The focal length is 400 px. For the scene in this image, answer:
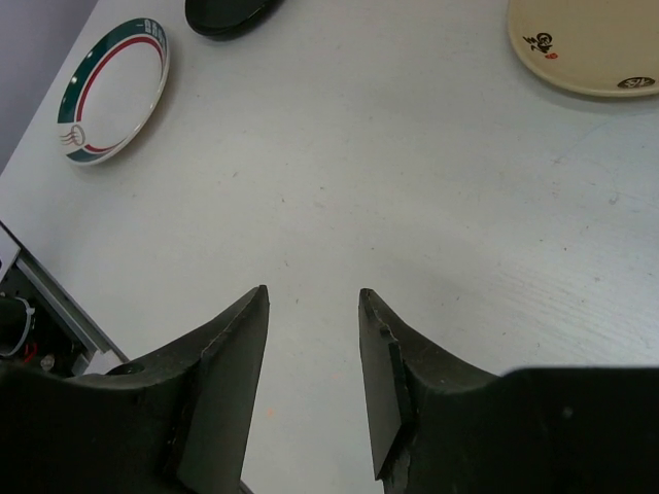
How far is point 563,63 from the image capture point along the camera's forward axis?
0.852 ft

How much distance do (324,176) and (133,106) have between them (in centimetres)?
30.3

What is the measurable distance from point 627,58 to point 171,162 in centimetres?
39.8

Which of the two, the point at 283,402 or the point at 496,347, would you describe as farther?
the point at 283,402

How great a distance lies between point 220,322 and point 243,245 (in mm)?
252

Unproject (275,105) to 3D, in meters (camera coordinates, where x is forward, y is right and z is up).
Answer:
(0.379, -0.051, 0.139)

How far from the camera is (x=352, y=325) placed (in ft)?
0.943

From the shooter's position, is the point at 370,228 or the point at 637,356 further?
the point at 370,228

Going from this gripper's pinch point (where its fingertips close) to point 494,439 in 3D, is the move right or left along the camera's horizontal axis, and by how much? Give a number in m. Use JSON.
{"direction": "right", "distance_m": 0.023}

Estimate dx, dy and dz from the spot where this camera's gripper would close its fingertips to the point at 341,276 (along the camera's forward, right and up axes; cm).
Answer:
(15.2, 1.5, -0.1)

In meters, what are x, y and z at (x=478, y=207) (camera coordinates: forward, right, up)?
(0.268, 0.099, 0.030)

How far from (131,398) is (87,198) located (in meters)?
0.526

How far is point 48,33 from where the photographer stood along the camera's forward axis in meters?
0.625

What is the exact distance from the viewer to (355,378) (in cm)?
27.6

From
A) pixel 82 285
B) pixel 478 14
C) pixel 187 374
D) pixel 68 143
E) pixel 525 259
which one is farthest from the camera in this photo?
pixel 68 143

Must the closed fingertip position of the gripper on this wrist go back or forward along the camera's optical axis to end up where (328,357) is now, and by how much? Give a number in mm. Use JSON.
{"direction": "forward", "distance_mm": 140}

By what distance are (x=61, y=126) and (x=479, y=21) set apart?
1.687 feet

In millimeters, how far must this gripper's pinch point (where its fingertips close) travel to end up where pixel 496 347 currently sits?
147

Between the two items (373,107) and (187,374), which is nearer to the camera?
(187,374)

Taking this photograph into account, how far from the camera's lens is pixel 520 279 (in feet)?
0.804

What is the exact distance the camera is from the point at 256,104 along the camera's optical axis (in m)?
0.392

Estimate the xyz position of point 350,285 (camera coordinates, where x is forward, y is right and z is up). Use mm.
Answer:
(296, 15, -24)

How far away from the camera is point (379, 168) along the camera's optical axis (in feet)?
1.019

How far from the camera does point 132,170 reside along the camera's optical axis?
45.9 cm

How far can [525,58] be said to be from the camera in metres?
0.265

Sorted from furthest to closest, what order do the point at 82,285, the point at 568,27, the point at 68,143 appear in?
the point at 68,143
the point at 82,285
the point at 568,27

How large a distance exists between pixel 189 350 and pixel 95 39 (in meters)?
0.683
